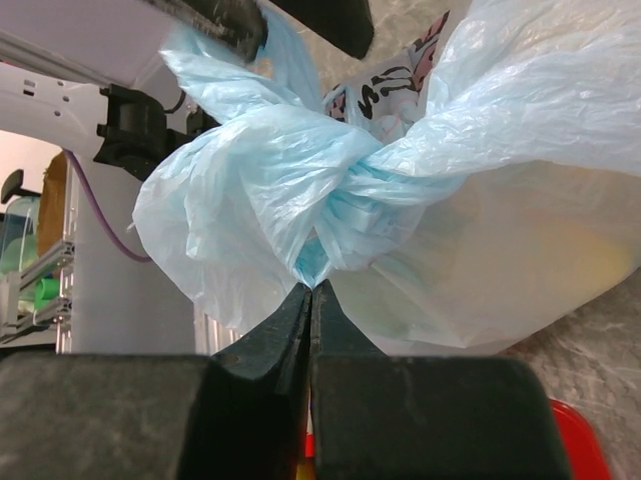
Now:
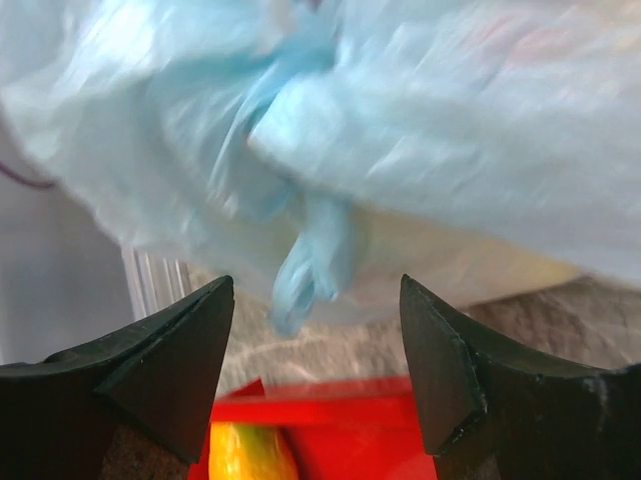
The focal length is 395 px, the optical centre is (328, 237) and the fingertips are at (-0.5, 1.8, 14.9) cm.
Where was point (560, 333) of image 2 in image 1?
[584, 378]
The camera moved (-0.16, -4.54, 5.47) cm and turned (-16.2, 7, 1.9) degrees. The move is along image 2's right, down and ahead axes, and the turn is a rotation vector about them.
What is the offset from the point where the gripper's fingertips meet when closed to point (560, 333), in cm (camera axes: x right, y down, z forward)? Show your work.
In image 1: (584, 378)
Lens distortion: small
Corrected for the turn = (584, 378) rotated by (16.2, -7, -1.9) degrees = (511, 249)
Shift in y = 249 - 333 = -84 px
Pixels from centre = 249 - 237 = 12 px
Depth = (focal length · move down - pixels from centre · move ahead) / shift = (395 · (-4.54) - 12 · 5.47) / (-84) = (-1793.3 - 65.64) / (-84) = -1858.94 / (-84) = 22.1 cm
Right of the camera = (x - centre x) · depth / focal length = (560 - 328) · 22.1 / 395 = 13.0 cm
Down from the camera = (y - centre y) · depth / focal length = (333 - 237) · 22.1 / 395 = 5.4 cm
Offset = (right, down, depth) - fingertips = (13.0, 5.4, 22.1) - (-0.5, 1.8, 14.9) = (13.5, 3.6, 7.2) cm
Would the fingertips close on that exact spot? no
